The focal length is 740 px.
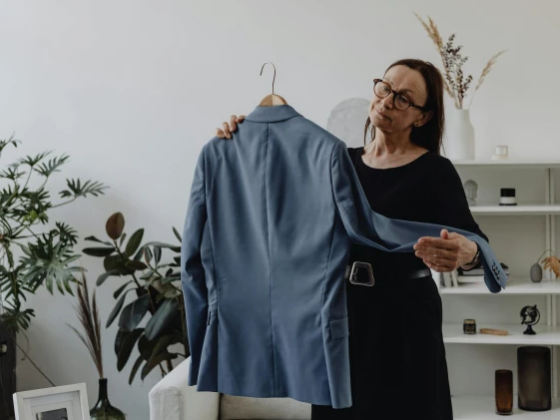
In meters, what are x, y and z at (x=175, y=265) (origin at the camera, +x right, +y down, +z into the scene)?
(-0.51, 0.27, 3.63)

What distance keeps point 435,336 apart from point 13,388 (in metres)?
2.91

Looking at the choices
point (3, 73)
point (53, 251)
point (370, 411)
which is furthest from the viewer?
point (3, 73)

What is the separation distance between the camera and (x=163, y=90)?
392 cm

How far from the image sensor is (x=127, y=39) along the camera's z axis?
12.9 ft

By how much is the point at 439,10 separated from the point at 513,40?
401mm

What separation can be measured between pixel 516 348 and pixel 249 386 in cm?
239

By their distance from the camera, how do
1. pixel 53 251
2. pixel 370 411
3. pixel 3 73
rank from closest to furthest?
pixel 370 411
pixel 53 251
pixel 3 73

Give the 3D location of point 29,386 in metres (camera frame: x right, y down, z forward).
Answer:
(-1.38, 0.97, 4.07)

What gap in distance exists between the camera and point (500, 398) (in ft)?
11.4

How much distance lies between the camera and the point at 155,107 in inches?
155

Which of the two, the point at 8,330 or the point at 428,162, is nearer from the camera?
the point at 428,162

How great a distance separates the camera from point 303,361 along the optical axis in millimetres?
1731

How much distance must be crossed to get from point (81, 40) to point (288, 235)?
8.66 ft

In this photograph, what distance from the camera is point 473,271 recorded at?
363 cm

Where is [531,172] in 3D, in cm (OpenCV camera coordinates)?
(128, -19, 379)

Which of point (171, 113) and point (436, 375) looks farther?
point (171, 113)

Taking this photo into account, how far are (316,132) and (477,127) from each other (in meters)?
2.20

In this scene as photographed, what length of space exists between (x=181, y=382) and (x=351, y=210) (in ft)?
4.01

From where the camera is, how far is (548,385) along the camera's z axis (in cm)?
354

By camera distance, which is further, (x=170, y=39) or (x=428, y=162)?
(x=170, y=39)

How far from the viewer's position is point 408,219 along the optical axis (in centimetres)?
187

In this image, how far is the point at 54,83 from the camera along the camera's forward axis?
157 inches
